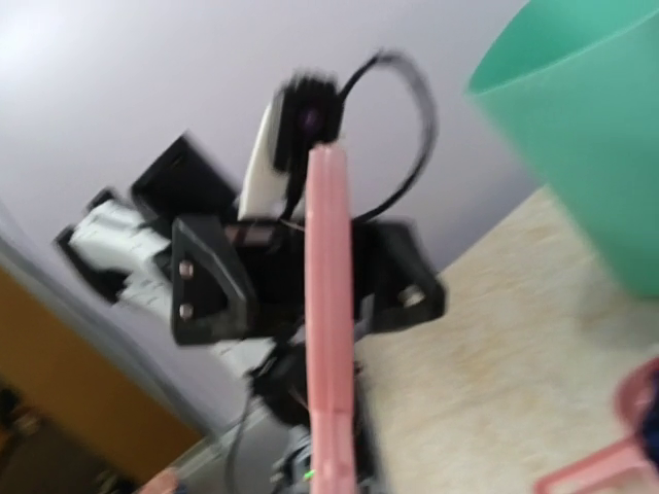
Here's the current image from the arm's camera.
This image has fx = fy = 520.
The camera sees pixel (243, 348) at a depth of 0.580 m.
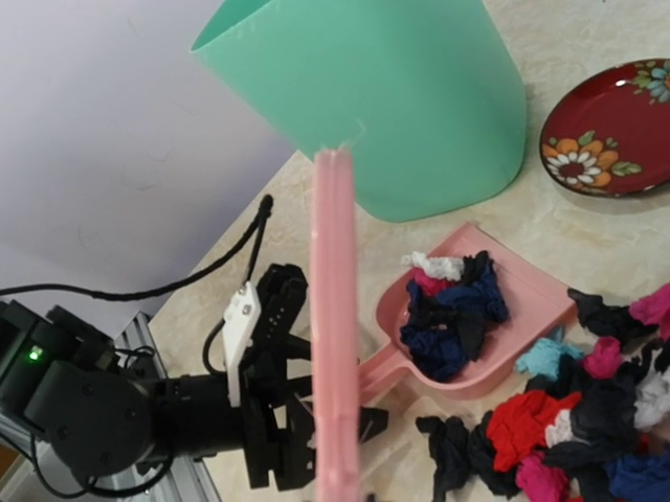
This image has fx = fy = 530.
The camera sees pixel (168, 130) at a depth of 0.760 m.
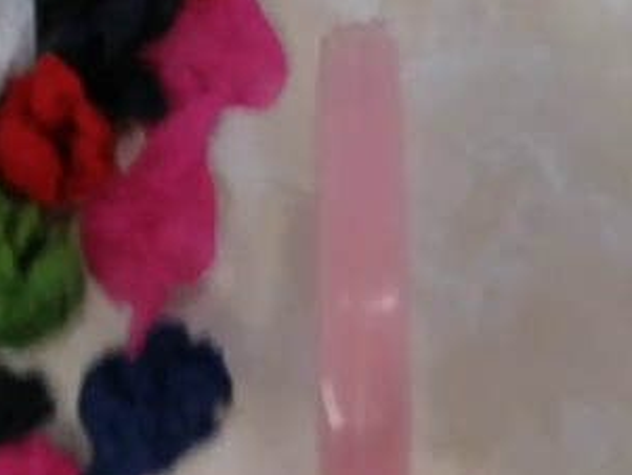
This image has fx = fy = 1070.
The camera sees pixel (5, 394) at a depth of 0.251 m.
